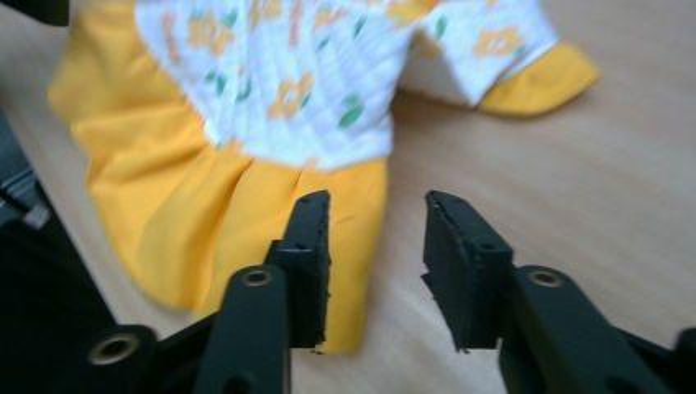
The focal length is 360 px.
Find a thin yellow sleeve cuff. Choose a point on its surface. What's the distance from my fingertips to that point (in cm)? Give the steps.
Where the fingertips would meet: at (375, 217), depth ~ 11.2 cm
Thin yellow sleeve cuff: at (562, 74), depth ~ 19.7 cm
Ahead = object depth - fingertip depth = 19.7 - 11.2 = 8.5 cm
Right of the fingertips ~ 11.0 cm
Down from the fingertips ~ -7.4 cm
Total distance = sqrt(ahead**2 + right**2 + down**2) = sqrt(8.5**2 + 11.0**2 + (-7.4)**2) = 15.7 cm
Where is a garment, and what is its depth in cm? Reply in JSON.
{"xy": [220, 97], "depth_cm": 20.8}
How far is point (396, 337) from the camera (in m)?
0.140
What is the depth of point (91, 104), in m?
0.219
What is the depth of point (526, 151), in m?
0.184
